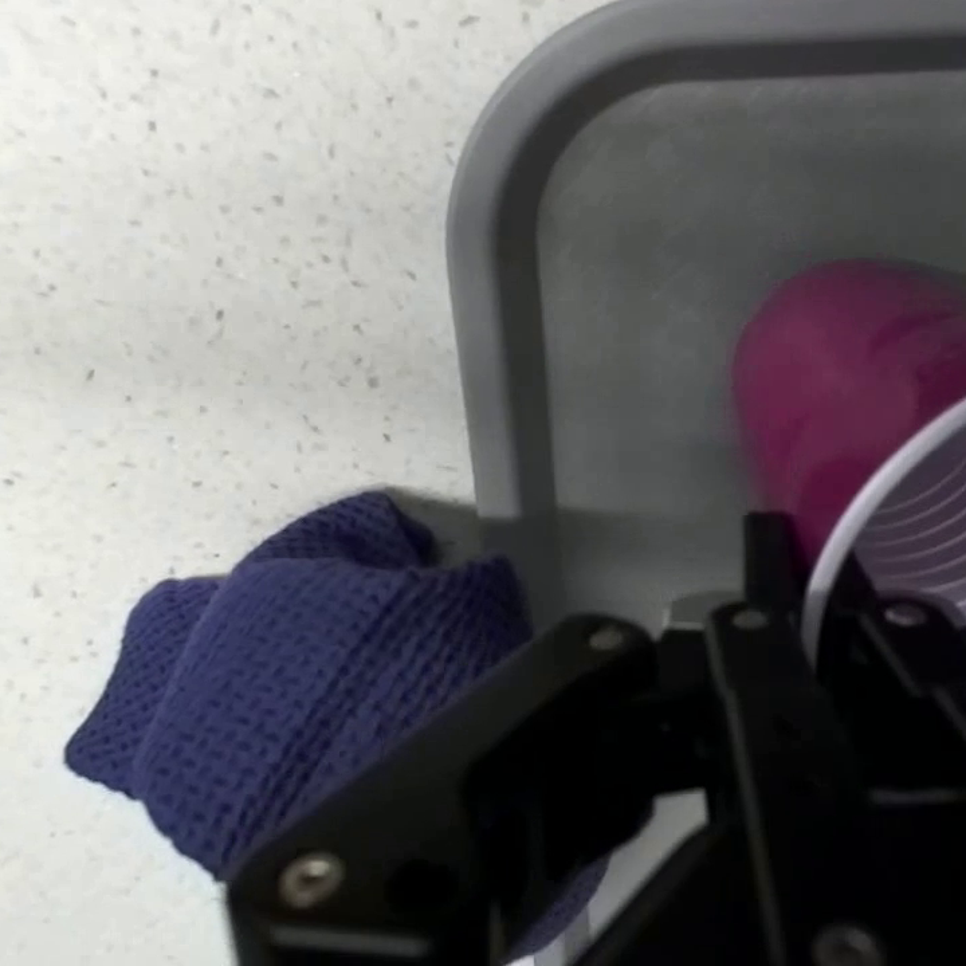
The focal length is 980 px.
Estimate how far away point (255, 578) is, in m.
0.224
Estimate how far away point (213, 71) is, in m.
0.223
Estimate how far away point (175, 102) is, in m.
0.226
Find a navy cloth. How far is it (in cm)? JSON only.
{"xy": [290, 662], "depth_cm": 21.3}
